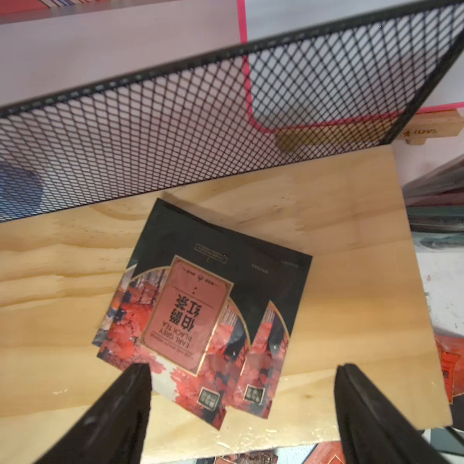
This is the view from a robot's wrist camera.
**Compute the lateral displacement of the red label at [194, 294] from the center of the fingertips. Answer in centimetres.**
left 3.3 centimetres

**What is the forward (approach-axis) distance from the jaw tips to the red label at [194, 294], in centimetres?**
5.9 centimetres

